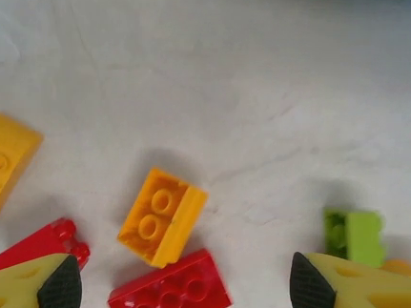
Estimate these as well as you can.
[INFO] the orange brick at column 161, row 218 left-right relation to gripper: left
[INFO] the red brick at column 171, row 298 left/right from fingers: left by 7 millimetres
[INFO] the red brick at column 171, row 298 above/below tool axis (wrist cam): down by 105 millimetres
